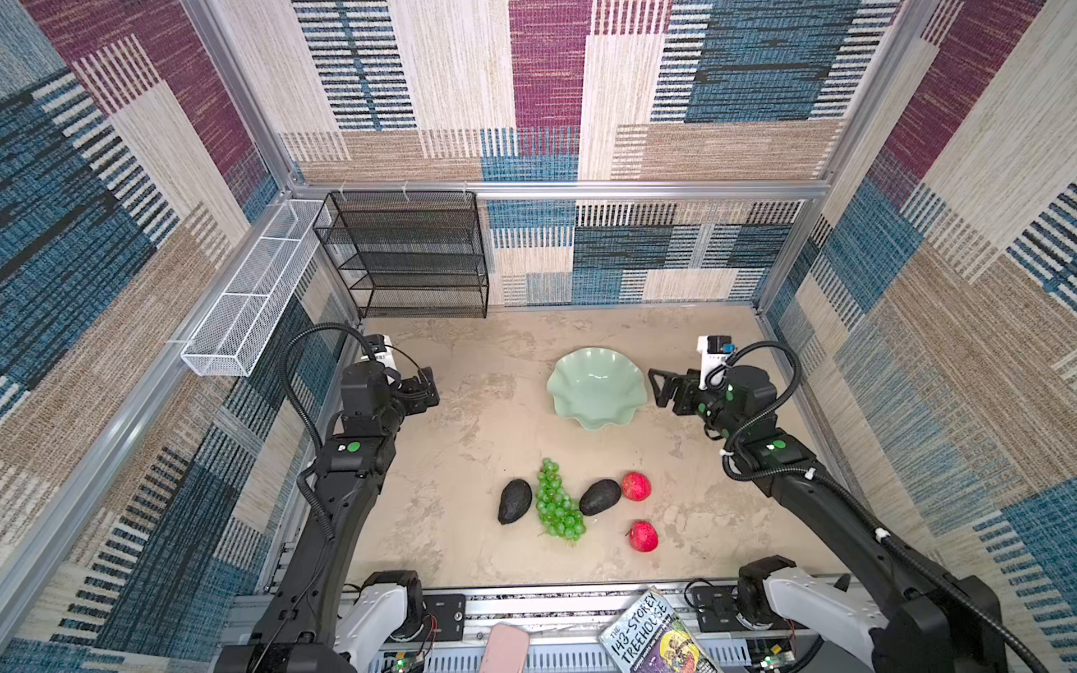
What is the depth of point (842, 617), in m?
0.511
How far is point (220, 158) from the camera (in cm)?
76.5
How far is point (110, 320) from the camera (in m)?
0.561
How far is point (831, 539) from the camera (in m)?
0.501
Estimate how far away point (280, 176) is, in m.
0.913
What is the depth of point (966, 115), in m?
0.658
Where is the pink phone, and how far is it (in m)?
(507, 648), 0.701 m
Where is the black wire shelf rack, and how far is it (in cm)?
(400, 254), 112.5 cm
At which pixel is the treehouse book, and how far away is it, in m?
(649, 636), 0.709 m
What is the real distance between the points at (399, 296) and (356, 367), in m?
0.662
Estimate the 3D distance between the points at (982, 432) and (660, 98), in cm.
77.9
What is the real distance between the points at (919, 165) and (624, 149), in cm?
52.3
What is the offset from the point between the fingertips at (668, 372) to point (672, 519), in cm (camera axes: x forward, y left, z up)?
3.9, -1.9, -29.7
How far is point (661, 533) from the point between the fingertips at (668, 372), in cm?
31.7
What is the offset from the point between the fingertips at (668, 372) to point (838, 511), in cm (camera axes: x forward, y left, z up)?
-32.0, -10.5, -14.5
